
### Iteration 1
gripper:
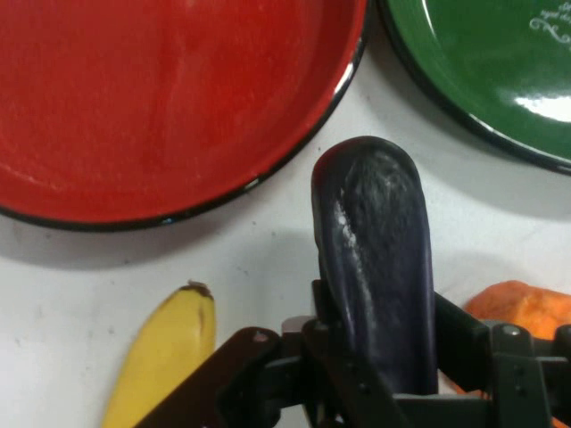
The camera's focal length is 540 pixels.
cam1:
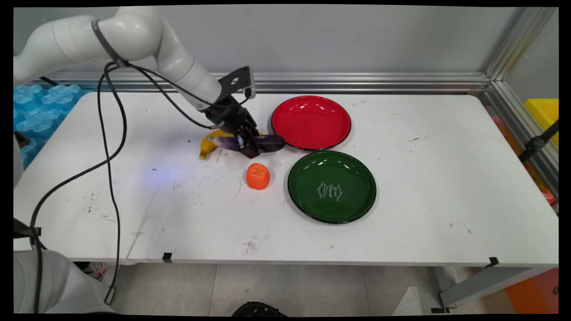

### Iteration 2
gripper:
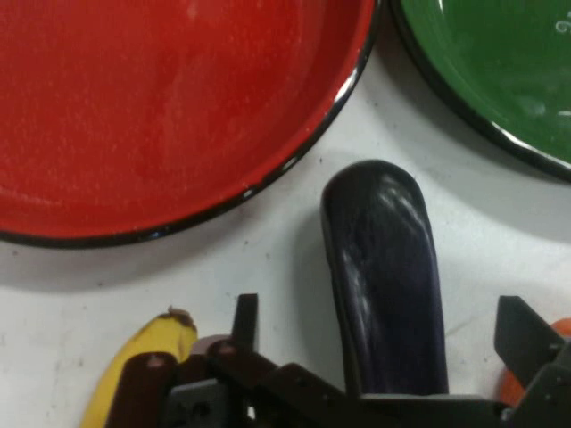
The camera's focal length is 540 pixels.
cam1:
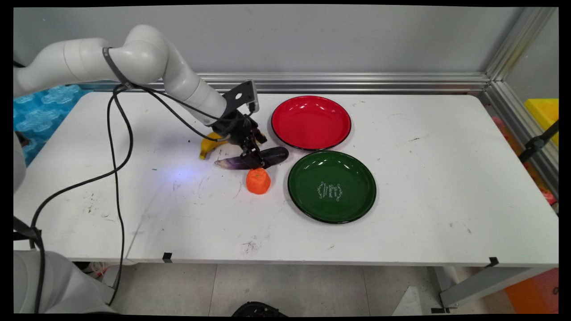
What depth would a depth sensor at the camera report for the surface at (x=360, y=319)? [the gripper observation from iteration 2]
Maybe 0.185 m.
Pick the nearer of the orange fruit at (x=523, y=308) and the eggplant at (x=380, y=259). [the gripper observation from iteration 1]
That's the eggplant.
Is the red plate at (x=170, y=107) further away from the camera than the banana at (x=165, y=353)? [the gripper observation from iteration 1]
Yes
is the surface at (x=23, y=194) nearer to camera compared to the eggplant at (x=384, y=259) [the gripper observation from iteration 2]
No
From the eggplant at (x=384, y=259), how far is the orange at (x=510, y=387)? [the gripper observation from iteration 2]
0.075 m
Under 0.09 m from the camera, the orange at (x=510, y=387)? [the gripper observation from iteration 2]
No
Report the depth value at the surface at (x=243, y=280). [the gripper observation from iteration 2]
Somewhere near 0.231 m.
